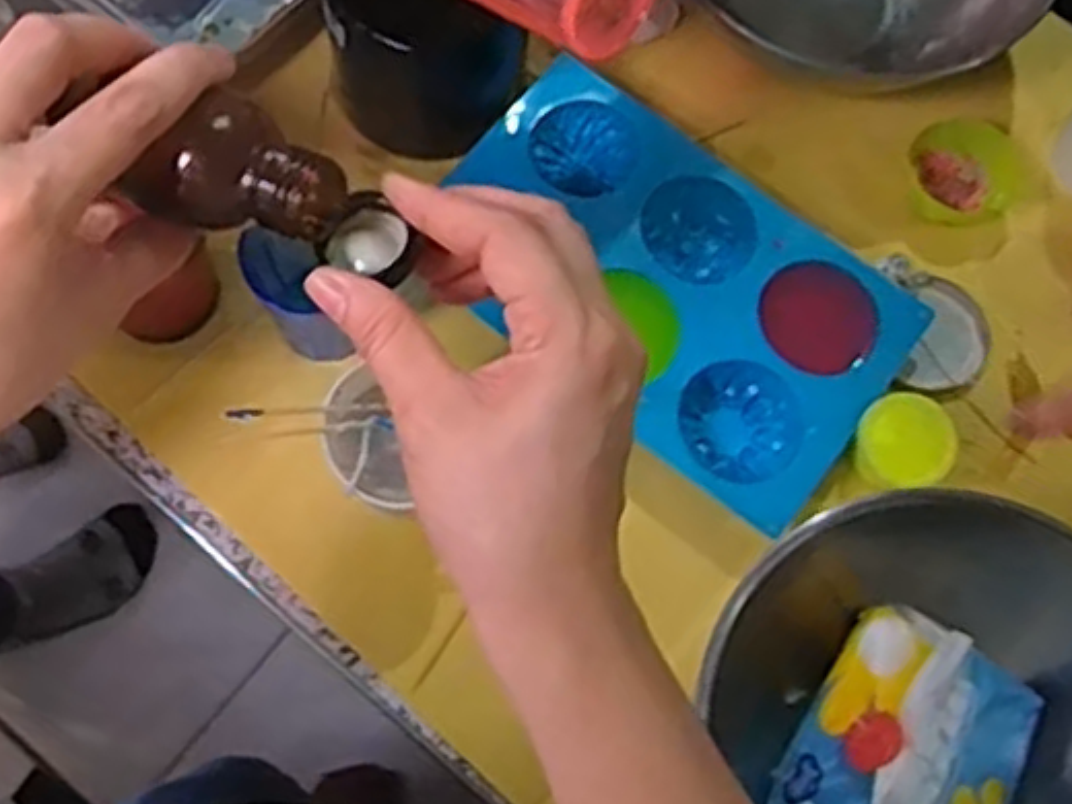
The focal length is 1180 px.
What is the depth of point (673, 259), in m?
0.655
